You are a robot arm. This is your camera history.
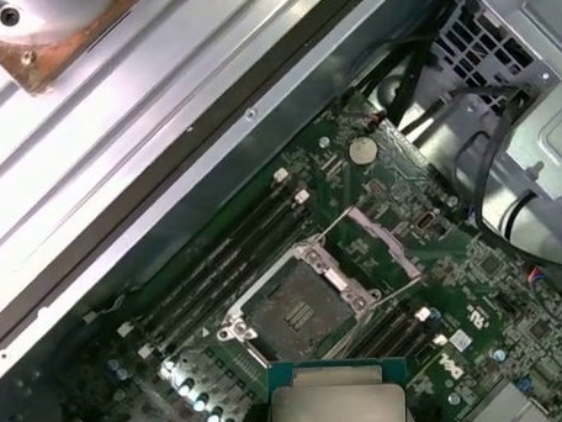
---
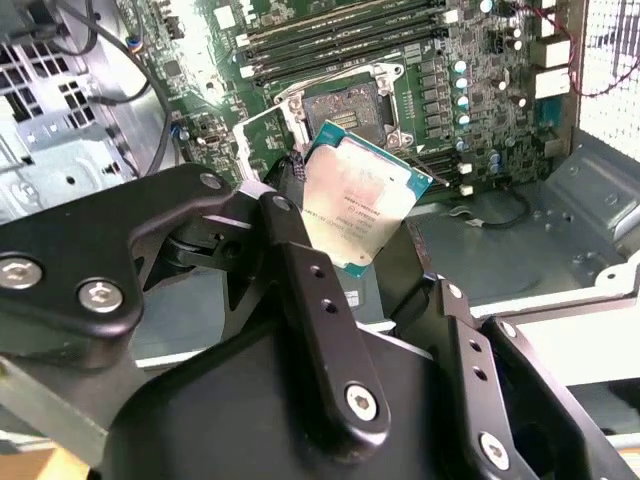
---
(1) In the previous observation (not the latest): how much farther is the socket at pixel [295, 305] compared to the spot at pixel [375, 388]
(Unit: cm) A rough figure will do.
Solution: 19
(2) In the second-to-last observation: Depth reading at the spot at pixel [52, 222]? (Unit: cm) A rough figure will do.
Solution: 37
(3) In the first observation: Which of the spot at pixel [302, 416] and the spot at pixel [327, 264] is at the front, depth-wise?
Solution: spot at pixel [302, 416]
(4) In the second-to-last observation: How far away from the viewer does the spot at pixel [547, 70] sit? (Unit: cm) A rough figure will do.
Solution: 27
